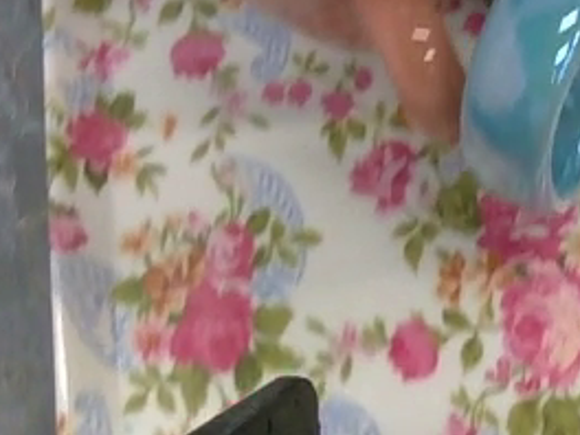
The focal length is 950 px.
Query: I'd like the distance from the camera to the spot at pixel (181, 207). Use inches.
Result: 11.3 inches
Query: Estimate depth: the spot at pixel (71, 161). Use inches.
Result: 11.4 inches
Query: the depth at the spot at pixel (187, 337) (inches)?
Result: 11.1 inches
